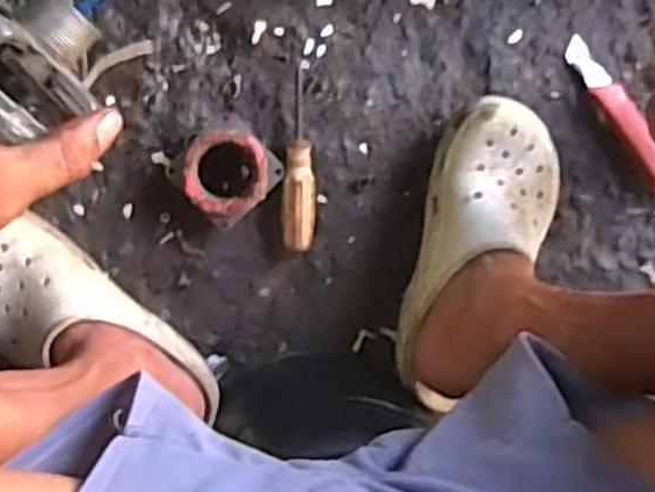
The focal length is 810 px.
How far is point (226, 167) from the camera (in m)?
0.67
